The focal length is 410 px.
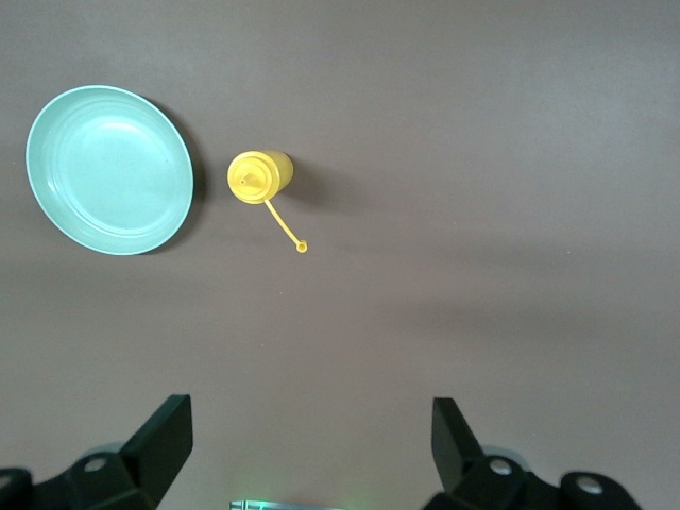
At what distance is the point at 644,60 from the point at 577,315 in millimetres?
316

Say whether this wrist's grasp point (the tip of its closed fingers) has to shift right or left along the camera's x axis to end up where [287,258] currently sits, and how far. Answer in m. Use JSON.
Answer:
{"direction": "left", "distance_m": 0.061}

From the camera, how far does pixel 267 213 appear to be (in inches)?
20.48

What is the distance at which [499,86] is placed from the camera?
475mm

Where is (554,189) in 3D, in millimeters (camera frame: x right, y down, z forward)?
(262, -83, 506)

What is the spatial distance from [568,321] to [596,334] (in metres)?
0.045

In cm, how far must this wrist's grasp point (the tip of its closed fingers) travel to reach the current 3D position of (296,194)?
37.8

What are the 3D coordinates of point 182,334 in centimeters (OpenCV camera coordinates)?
(-22.3, 10.8, 57.1)

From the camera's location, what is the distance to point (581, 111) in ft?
1.576

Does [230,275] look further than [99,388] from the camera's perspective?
No

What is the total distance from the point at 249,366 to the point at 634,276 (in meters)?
0.534

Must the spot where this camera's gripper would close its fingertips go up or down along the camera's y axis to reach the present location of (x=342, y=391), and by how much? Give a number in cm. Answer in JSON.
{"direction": "down", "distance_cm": 13.4}

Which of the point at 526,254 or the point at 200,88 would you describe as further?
the point at 526,254

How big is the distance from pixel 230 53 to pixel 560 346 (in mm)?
568

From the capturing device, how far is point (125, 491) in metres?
0.097

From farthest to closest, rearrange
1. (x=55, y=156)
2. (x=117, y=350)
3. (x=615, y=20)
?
(x=117, y=350) → (x=55, y=156) → (x=615, y=20)

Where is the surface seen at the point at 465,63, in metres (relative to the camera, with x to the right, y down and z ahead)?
(0.141, -0.222, 0.469)

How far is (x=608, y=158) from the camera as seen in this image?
1.622 ft

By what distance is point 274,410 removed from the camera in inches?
23.72

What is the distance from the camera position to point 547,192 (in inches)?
19.96

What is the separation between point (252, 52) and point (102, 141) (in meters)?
0.212

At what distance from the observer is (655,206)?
509 mm

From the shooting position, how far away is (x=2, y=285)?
0.555 m

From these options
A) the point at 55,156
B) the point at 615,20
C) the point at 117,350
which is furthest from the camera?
the point at 117,350

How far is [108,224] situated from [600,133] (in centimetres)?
61.6

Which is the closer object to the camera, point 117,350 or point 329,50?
point 329,50

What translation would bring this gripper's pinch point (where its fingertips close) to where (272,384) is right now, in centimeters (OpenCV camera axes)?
(-9.0, 12.3, 42.6)
